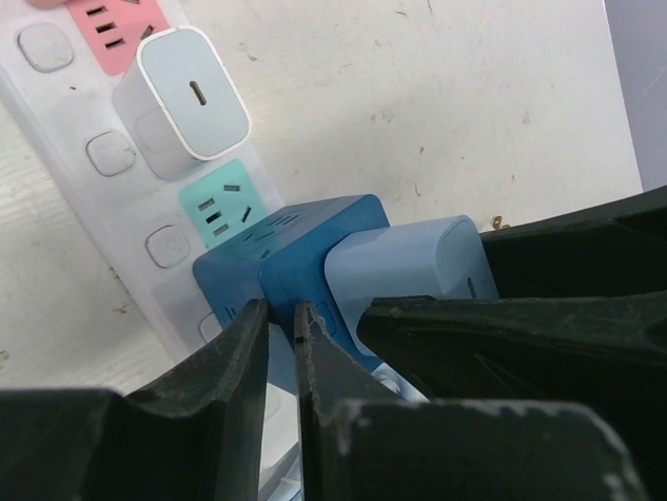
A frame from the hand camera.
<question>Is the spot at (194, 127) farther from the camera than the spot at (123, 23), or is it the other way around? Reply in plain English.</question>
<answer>My answer is the spot at (123, 23).</answer>
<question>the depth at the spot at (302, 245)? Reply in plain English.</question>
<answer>149 millimetres or so.</answer>
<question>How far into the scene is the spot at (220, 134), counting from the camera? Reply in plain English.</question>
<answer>Roughly 151 millimetres.</answer>
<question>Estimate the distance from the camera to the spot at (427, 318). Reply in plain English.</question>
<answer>It's 119 millimetres away.</answer>
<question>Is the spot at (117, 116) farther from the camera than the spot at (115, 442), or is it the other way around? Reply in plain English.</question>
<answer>It would be the spot at (117, 116).</answer>
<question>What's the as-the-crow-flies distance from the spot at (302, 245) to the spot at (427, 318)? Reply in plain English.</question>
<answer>They're about 49 millimetres apart.</answer>
